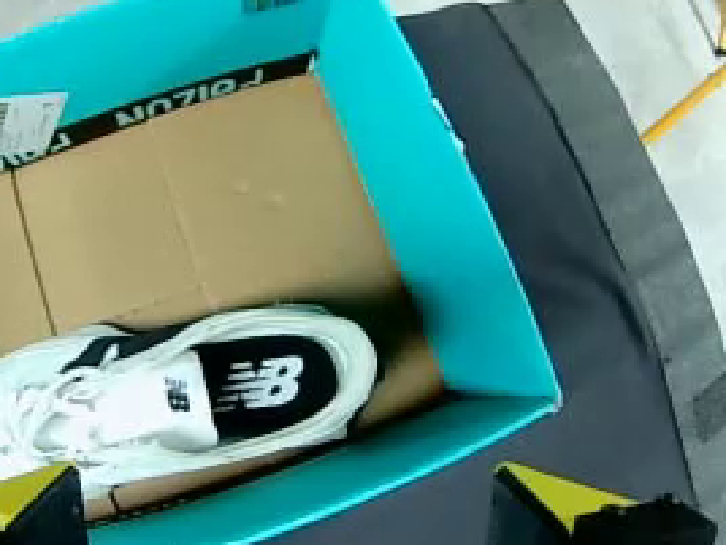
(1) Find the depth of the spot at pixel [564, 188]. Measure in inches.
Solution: 18.8 inches
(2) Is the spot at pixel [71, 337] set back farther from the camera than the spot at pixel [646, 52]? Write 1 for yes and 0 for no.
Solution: 0
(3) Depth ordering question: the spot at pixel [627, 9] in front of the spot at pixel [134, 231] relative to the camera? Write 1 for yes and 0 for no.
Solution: 0
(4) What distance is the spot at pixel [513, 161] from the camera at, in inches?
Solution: 18.5 inches
